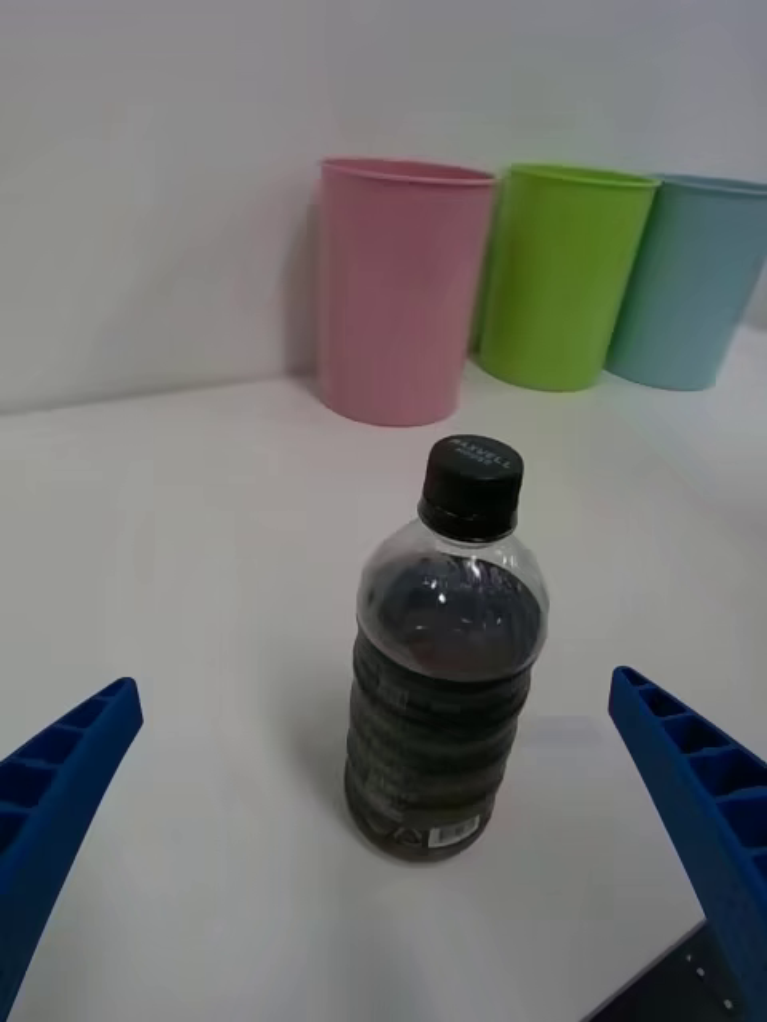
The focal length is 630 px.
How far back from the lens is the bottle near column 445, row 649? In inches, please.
8.0 in.
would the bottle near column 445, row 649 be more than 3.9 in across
No.
